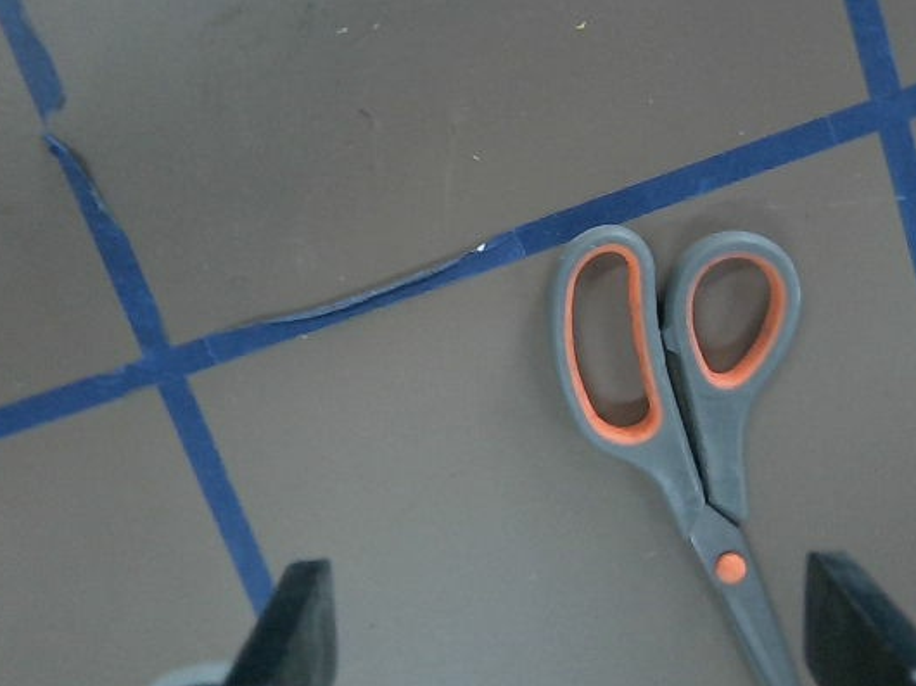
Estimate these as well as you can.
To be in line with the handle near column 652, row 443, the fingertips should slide 35 mm right.
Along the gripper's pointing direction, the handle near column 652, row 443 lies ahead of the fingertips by 101 mm.
